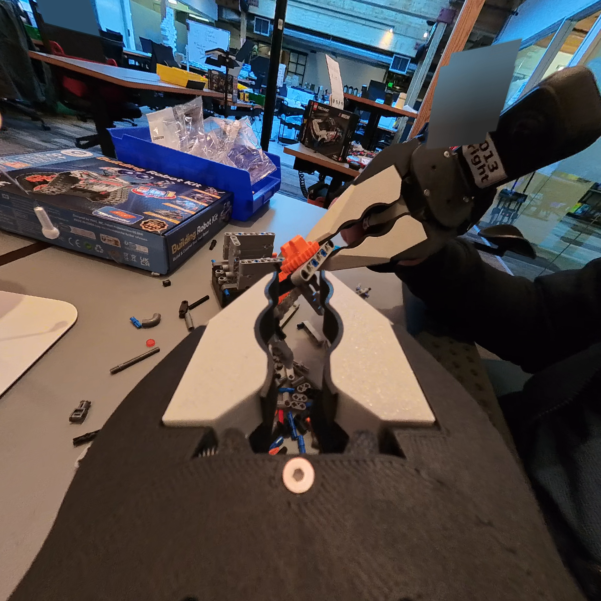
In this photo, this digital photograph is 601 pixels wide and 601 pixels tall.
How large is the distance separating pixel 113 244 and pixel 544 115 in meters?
0.424

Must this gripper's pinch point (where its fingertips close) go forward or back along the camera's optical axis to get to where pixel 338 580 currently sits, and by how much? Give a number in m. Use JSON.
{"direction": "back", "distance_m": 0.114}

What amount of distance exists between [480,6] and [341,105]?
7.287 ft

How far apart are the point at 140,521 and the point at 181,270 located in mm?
360

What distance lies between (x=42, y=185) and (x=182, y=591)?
1.608 feet

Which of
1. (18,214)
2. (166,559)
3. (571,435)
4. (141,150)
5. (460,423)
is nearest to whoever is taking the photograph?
(166,559)

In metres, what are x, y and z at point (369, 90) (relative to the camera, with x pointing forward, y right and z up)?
(4.779, 1.302, 3.972)

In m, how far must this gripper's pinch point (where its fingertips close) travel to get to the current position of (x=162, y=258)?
0.257

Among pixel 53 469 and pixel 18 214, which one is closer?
pixel 53 469

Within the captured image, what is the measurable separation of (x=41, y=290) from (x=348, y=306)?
35.8cm

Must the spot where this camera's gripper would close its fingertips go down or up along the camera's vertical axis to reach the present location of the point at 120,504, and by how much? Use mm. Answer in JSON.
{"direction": "down", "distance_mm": 55}

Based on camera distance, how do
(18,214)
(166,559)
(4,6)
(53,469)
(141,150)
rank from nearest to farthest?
(166,559) → (53,469) → (18,214) → (141,150) → (4,6)

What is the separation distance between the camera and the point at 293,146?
1705 millimetres

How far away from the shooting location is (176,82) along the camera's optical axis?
7.055ft

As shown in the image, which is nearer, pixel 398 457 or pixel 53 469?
pixel 398 457

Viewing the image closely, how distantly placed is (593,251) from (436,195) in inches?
184.44

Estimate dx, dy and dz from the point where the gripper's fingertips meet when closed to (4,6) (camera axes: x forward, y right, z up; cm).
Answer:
(209.0, -262.8, 259.9)

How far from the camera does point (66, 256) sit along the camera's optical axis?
1.090ft

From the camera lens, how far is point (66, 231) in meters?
0.327

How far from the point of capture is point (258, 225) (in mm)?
533

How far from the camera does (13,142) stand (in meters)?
2.361

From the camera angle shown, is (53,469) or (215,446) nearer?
(215,446)

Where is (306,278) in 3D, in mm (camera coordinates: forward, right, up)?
(149, 4, 13)

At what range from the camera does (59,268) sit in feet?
1.031

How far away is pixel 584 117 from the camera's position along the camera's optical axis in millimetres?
132

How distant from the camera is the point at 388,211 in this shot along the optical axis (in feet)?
0.697

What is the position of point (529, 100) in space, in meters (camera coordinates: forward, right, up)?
(0.145, 0.131, 0.115)
